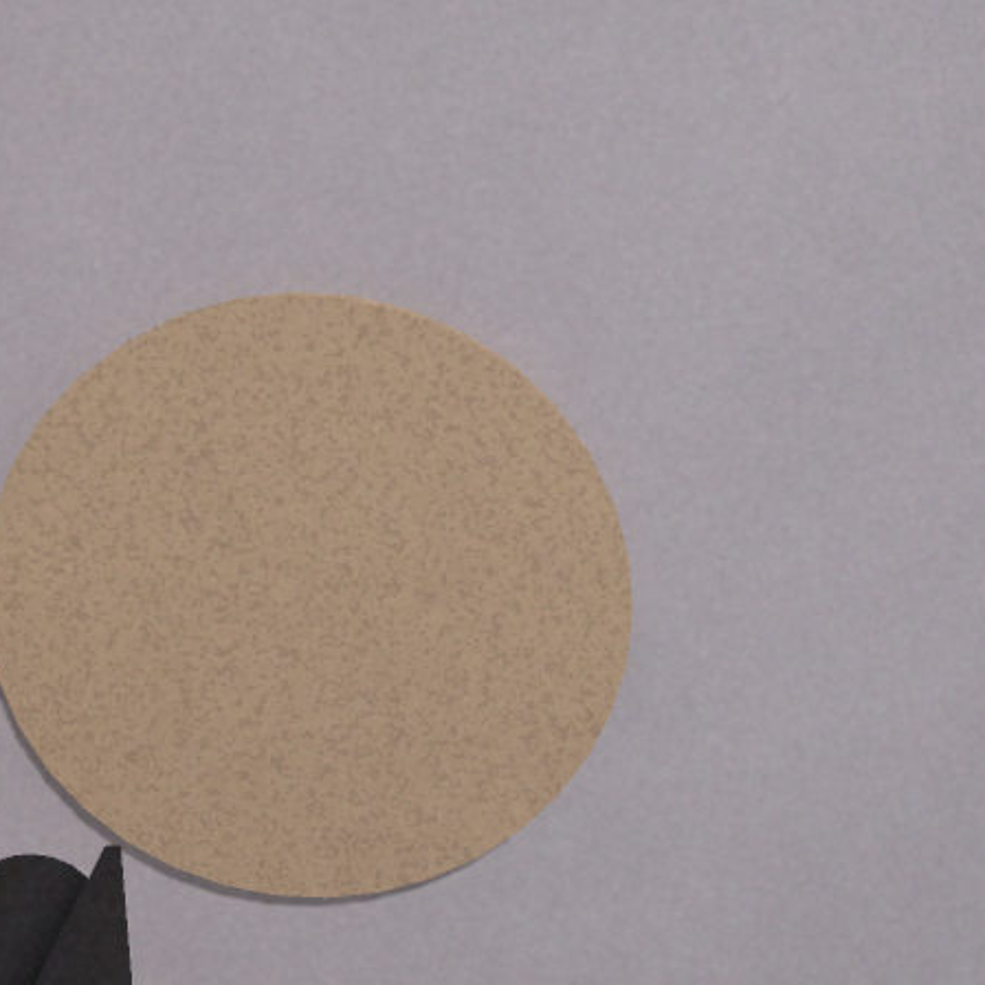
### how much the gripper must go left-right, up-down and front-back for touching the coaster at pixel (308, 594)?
The move is 3.4cm left, 0.7cm up and 6.8cm forward.

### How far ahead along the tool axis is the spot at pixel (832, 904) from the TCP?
7.4cm from the fingertips.

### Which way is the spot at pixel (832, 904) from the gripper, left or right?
From what I can see, right.

